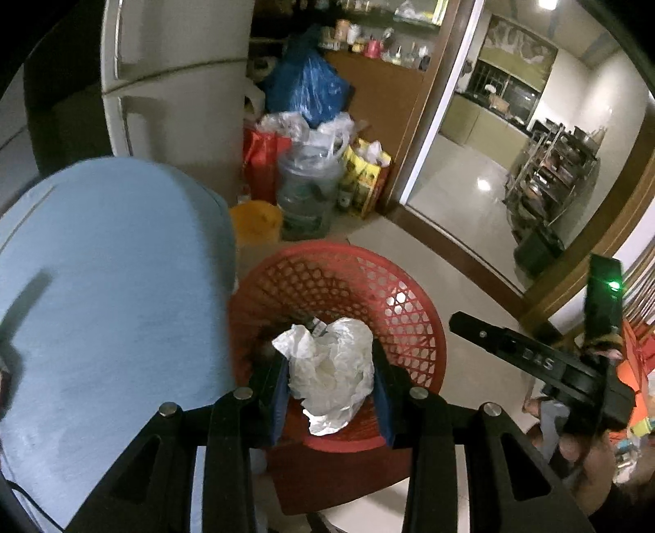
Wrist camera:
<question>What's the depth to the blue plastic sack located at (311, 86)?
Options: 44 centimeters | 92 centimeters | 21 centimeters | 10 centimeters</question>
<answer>92 centimeters</answer>
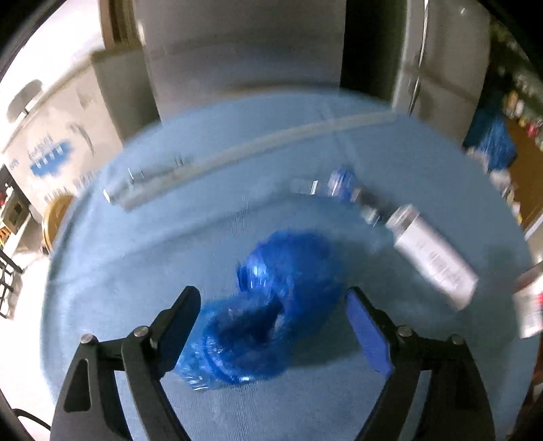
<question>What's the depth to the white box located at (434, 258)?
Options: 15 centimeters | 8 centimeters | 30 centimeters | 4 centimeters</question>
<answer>15 centimeters</answer>
